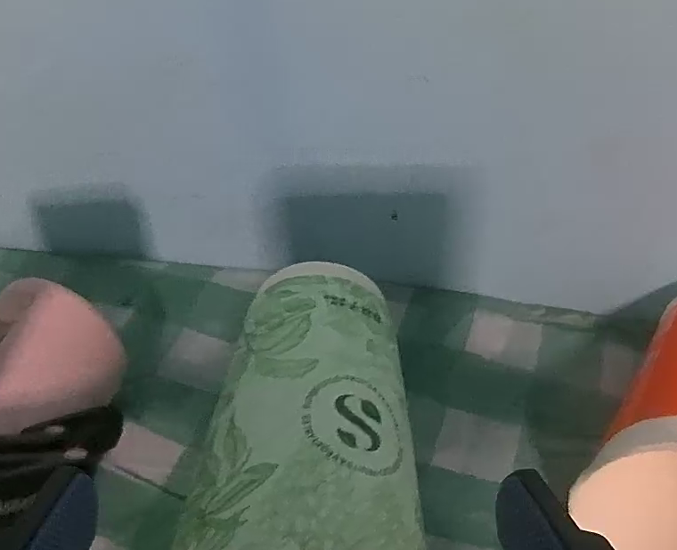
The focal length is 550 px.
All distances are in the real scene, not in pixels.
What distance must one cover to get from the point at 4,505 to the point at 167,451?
0.096 m

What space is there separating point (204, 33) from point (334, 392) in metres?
0.149

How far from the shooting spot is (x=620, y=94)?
0.576ft

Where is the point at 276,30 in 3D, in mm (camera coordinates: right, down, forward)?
(-22, -95, 197)

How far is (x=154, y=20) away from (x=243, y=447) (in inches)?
6.77

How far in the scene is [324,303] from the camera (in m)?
0.195

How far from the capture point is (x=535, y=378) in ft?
0.771

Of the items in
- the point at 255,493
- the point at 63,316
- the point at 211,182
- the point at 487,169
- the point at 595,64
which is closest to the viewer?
the point at 255,493

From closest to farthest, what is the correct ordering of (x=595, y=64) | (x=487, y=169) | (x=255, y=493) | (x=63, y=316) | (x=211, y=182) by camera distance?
(x=255, y=493) → (x=595, y=64) → (x=63, y=316) → (x=487, y=169) → (x=211, y=182)

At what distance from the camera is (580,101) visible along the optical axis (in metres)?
0.183

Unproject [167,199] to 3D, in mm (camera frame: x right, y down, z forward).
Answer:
(-89, -41, 279)

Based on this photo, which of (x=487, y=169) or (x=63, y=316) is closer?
(x=63, y=316)

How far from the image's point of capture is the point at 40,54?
225 mm

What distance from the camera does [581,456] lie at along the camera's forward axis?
207mm

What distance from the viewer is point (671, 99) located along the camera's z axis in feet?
0.553

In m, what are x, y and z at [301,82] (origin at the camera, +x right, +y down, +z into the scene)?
(-0.014, -0.078, 0.211)

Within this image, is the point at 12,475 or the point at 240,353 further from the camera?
the point at 240,353

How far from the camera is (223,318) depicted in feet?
0.906

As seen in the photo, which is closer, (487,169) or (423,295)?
(487,169)

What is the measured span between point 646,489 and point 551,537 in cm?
14.4

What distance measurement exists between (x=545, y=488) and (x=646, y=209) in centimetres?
15.6

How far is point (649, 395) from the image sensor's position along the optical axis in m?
0.161

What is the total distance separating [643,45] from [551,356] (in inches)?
5.69
